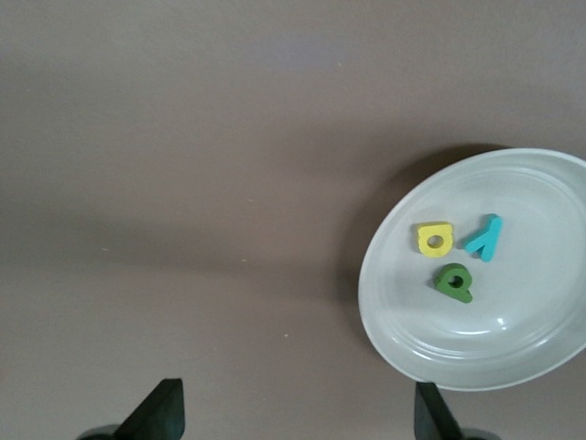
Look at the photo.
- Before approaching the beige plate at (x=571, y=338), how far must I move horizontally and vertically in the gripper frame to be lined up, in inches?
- Aligning the claw with the beige plate at (x=571, y=338) in the gripper's own frame takes 8.1 in right and 1.2 in down.
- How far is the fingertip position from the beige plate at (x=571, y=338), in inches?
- Right now, the beige plate at (x=571, y=338) is 10.0 in from the gripper tips.
